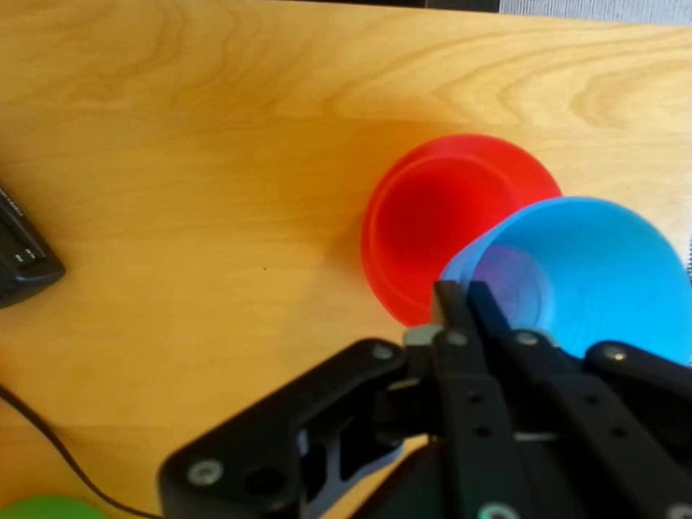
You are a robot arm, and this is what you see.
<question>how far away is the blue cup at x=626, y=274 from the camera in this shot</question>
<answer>approximately 0.190 m</answer>
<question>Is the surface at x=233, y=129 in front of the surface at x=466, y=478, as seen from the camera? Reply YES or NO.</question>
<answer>NO</answer>
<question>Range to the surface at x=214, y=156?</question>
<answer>approximately 0.325 m</answer>
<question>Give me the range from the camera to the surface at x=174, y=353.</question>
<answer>approximately 0.345 m</answer>
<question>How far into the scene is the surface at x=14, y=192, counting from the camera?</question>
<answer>approximately 0.321 m</answer>
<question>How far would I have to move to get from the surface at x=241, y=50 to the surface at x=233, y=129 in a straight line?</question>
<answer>approximately 0.046 m</answer>
